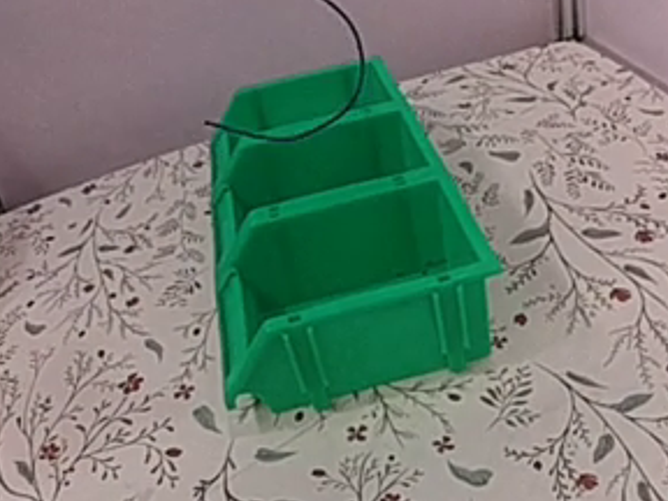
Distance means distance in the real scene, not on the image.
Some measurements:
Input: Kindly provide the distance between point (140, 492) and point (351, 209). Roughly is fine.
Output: 23 centimeters
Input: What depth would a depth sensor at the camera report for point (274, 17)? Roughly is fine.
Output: 87 centimeters
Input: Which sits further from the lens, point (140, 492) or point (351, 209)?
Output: Point (351, 209)
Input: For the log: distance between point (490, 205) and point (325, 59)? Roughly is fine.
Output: 35 centimeters
